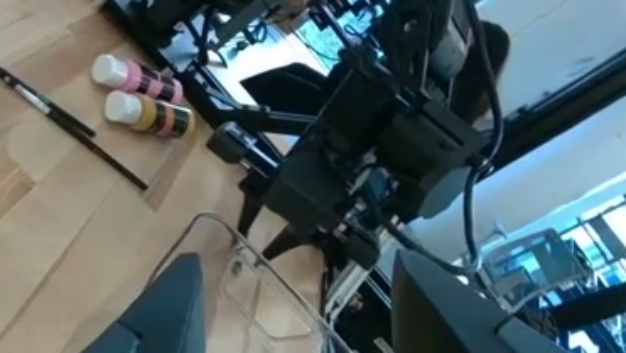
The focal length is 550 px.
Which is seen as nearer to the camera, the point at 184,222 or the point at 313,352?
the point at 184,222

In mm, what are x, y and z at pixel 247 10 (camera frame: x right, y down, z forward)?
(-77, -189, 626)

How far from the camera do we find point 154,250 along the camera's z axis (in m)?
0.428

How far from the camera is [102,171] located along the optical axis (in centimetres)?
42.7

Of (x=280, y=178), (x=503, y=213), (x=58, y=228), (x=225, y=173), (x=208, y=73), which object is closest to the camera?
(x=58, y=228)

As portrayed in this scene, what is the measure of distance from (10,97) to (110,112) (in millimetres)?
97

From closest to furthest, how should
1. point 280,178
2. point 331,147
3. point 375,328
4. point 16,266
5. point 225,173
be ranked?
point 16,266 → point 280,178 → point 331,147 → point 225,173 → point 375,328

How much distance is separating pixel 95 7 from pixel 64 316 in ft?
1.250

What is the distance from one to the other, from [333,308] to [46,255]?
0.379 metres

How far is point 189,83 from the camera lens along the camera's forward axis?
2.062 ft

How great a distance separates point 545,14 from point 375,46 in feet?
14.579

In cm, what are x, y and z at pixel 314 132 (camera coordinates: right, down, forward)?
(0.0, -3.7, 46.9)

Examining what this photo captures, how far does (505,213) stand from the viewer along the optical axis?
4517 mm

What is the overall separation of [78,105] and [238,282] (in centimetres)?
21.6

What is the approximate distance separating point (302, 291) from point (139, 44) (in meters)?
0.336

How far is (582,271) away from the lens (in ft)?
14.668

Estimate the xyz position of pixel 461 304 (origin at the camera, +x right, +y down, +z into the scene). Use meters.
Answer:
(0.022, 0.019, 0.084)

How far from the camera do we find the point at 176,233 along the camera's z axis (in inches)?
18.40

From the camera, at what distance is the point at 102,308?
34.7 centimetres

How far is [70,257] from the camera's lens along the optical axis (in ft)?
1.142

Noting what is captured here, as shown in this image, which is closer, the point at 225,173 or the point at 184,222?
the point at 184,222

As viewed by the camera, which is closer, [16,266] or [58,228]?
[16,266]

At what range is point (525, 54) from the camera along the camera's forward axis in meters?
4.535
